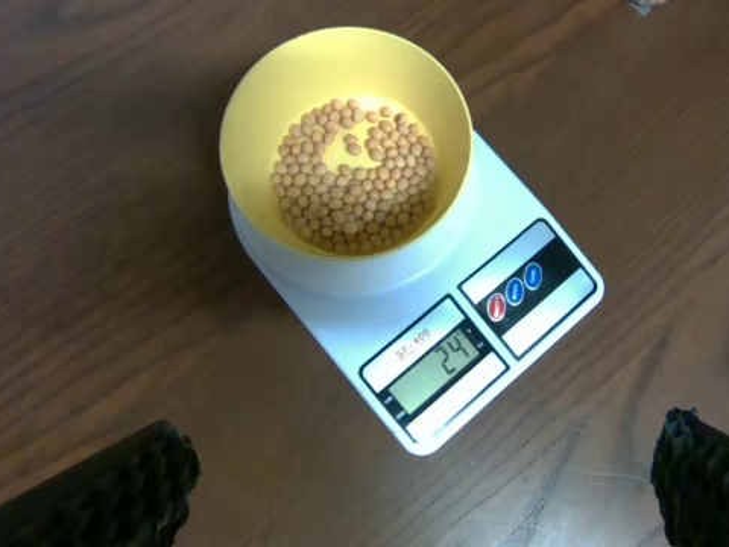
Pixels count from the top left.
The left/right gap between the gripper fingers and the white scale at (535, 281) measures 2.5 inches to the right.
The horizontal offset in the image from the tool tip to the pale yellow bowl at (248, 105) is 3.4 inches to the left.
In the gripper's camera frame, the direction toward the pale yellow bowl at (248, 105) is up.
